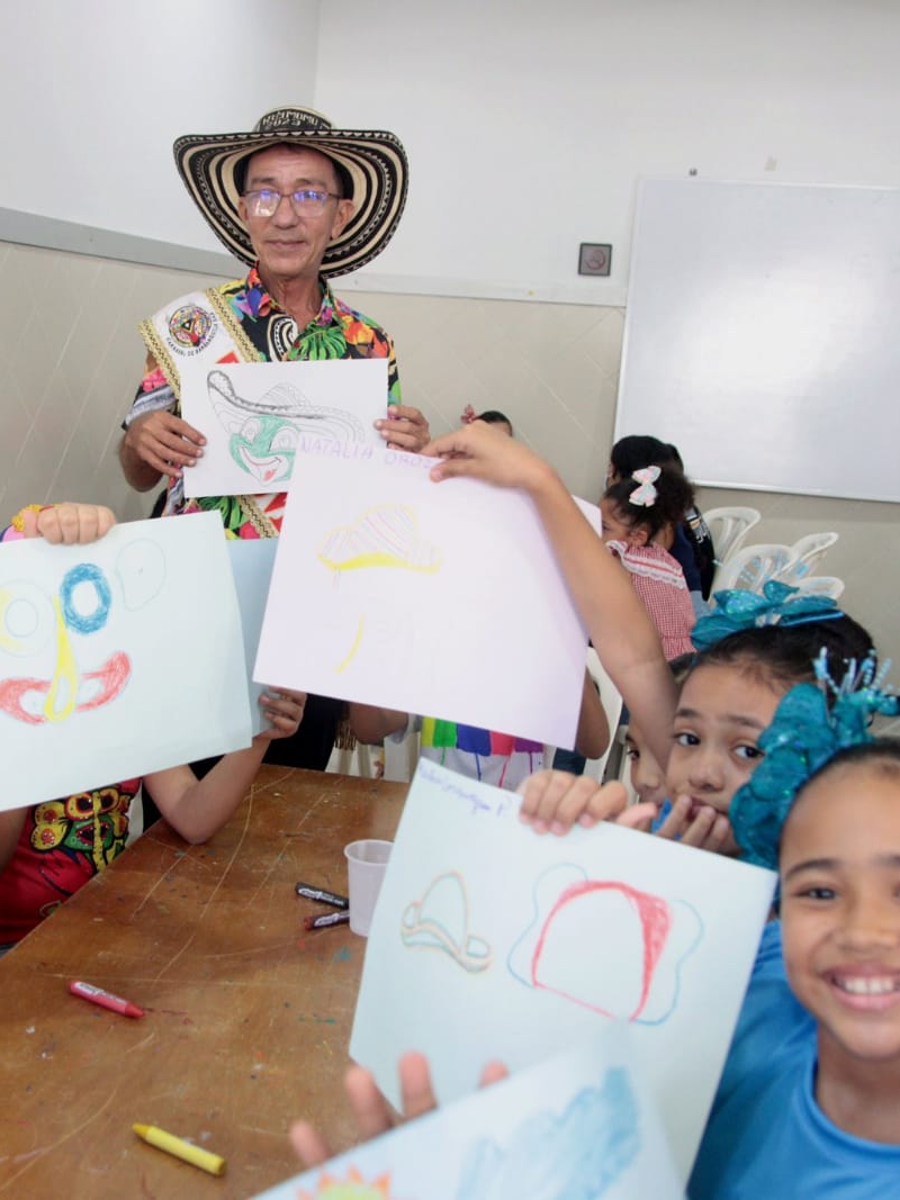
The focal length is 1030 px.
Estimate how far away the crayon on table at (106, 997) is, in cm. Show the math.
Edge pixels: (68, 984), (143, 1016)
Actual span ≈ 8.9 cm
Span in pixels = √((143 - 68)² + (1016 - 984)²) = 82 px
Distance = focal length · actual span / span in pixels = 1030 · 8.9 / 82 = 111.8 cm
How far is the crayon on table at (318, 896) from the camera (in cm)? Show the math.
Edge pixels: (294, 887), (348, 904)
Actual span ≈ 7.5 cm
Span in pixels = √((348 - 294)² + (904 - 887)²) = 57 px
Distance = focal length · actual span / span in pixels = 1030 · 7.5 / 57 = 135.5 cm
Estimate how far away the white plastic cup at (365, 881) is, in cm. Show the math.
Edge pixels: (378, 838), (354, 933)
Actual span ≈ 12.2 cm
Span in pixels = √((378 - 354)² + (933 - 838)²) = 98 px
Distance = focal length · actual span / span in pixels = 1030 · 12.2 / 98 = 128.2 cm
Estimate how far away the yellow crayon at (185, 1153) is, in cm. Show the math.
Edge pixels: (132, 1127), (224, 1170)
Actual span ≈ 9.0 cm
Span in pixels = √((224 - 132)² + (1170 - 1127)²) = 102 px
Distance = focal length · actual span / span in pixels = 1030 · 9.0 / 102 = 90.9 cm
